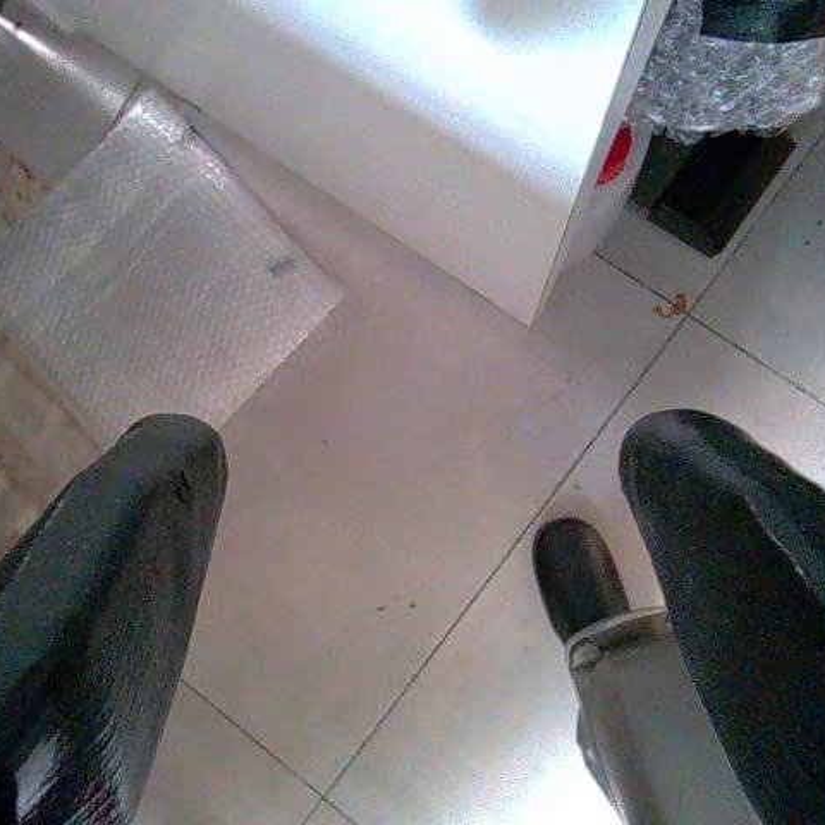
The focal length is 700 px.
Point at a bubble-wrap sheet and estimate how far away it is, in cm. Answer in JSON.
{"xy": [155, 277], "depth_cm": 70.8}
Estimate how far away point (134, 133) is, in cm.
71.3
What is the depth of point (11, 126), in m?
0.746
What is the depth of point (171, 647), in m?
0.083
